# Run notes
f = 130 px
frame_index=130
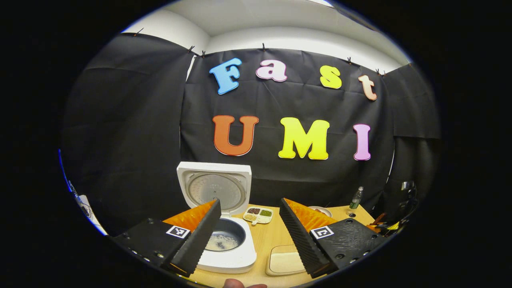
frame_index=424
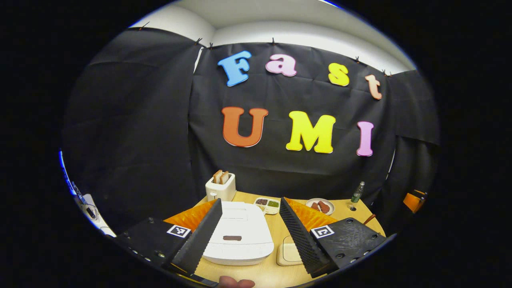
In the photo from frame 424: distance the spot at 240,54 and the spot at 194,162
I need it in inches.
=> Approximately 39.2in.
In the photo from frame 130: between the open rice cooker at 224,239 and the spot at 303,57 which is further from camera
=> The spot at 303,57.
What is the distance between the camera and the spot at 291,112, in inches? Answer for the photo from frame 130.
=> Approximately 30.3in.
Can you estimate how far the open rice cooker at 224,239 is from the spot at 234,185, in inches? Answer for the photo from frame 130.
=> Approximately 11.0in.
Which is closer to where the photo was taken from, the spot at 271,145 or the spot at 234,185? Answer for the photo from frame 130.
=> The spot at 234,185.
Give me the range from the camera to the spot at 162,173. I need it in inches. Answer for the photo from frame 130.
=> Approximately 25.5in.
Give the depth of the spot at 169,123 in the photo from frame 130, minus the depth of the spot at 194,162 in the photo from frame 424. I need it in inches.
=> -6.8in.
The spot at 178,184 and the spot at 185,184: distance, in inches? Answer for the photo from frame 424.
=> Approximately 2.4in.
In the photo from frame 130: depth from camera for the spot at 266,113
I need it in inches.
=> Approximately 31.0in.
